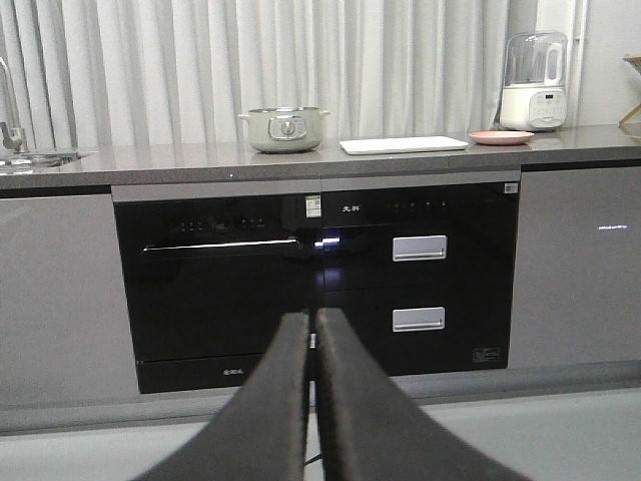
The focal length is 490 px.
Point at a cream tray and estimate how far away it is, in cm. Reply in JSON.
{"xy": [405, 144], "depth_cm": 162.6}
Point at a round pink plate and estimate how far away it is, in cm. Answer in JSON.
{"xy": [500, 138], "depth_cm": 153.5}
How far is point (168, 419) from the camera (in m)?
1.586
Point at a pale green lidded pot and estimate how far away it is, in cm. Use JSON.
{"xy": [284, 130], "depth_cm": 152.2}
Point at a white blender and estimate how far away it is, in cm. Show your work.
Pixel: (534, 83)
Edge pixels: (503, 81), (565, 82)
Size in the image = sqrt((565 - 503)**2 + (82 - 81)**2) = 62 px
Real size ~ 22.5 cm
Depth = focal length * real size / size in the image = 490 * 22.5 / 62 = 177.8 cm
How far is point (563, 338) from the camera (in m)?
1.607
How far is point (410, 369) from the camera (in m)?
1.609
